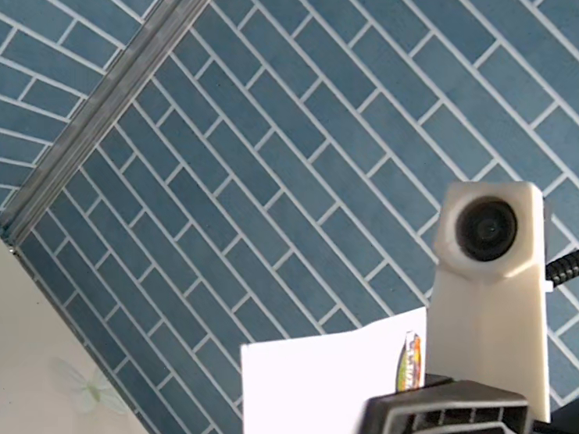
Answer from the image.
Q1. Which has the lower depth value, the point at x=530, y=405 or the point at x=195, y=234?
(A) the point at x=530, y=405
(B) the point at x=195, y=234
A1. (A)

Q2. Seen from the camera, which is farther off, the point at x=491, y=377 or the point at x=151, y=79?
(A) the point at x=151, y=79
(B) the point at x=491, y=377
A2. (A)

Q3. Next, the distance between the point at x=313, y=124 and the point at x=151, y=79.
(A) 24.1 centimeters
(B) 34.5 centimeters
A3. (A)

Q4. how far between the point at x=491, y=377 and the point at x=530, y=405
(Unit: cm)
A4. 1.4 centimeters.

